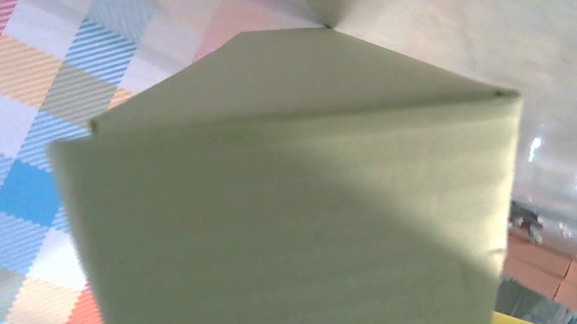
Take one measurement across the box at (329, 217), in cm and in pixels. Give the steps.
True span ≈ 4.9 cm
Edges: (69, 217), (506, 217)
Span in pixels = 506 - 69 = 437 px
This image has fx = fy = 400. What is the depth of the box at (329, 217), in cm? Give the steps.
Depth = focal length · true span / span in pixels = 400 · 4.9 / 437 = 4.5 cm
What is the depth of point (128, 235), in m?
0.041
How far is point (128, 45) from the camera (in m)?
0.670
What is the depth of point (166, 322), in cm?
4.5
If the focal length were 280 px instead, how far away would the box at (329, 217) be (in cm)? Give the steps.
Depth = focal length · true span / span in pixels = 280 · 4.9 / 437 = 3.1 cm
